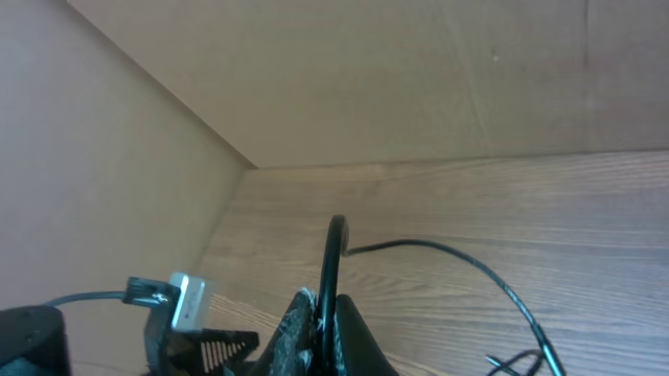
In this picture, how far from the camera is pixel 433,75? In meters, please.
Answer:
around 0.520 m
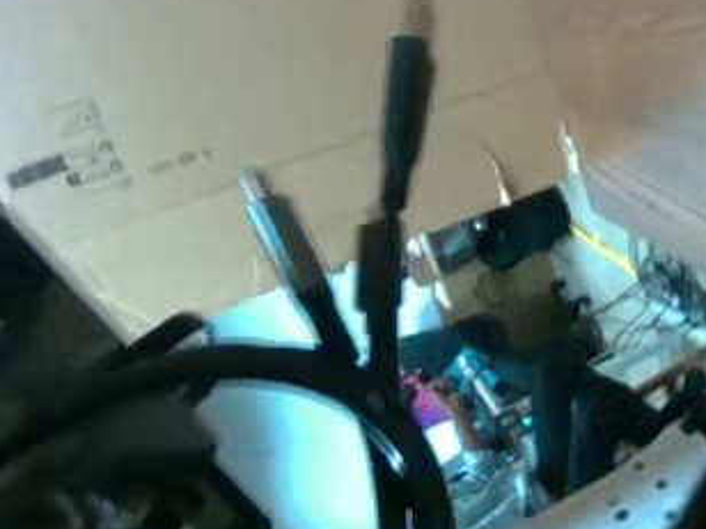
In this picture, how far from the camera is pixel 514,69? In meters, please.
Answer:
around 0.922 m
